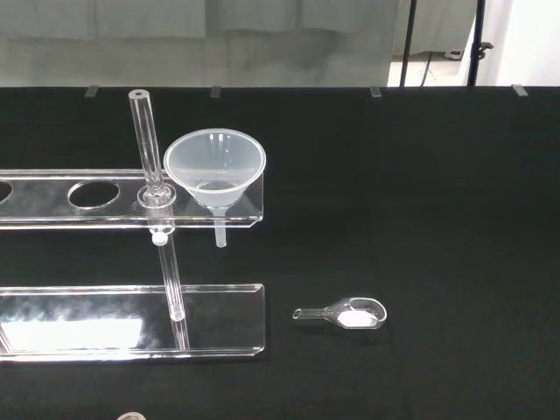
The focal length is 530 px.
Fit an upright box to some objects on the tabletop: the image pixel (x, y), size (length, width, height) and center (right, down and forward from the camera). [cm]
clear glass weighing scoop: [348, 312]; [10.4, 2.8, 2.2]; [6.9, 11.9, 61.1] cm

